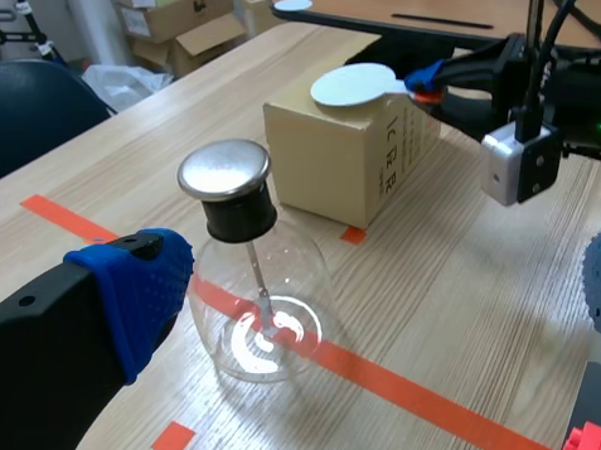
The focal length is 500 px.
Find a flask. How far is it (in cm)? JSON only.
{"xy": [260, 290], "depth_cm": 28.9}
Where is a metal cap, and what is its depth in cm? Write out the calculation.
Position in the image: (223, 170)
Endpoints: (181, 185), (269, 155)
Apparent size = sqrt((269 - 181)^2 + (185 - 155)^2) = 93 px
Real size ≈ 4.7 cm
Distance = focal length * real size / apparent size = 500 * 4.7 / 93 = 25.3 cm
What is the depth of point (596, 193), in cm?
45.7
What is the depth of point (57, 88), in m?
0.618
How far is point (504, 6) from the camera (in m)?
0.789
